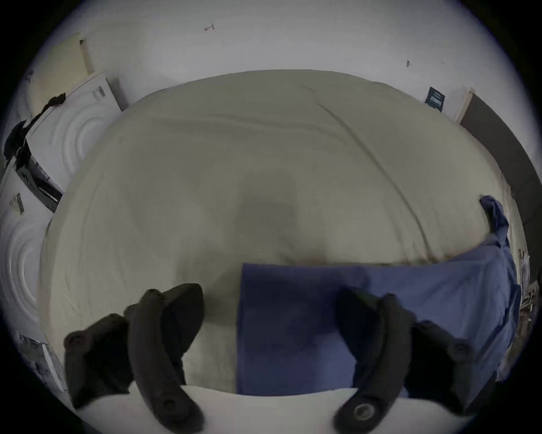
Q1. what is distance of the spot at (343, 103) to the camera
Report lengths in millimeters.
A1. About 238 millimeters

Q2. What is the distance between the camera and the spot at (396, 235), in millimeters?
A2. About 108 millimeters

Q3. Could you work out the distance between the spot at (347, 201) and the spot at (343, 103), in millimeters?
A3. About 246 millimeters

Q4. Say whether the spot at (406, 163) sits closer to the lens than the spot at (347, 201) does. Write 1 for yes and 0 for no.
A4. 0

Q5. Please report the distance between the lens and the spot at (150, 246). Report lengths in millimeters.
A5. About 114 millimeters

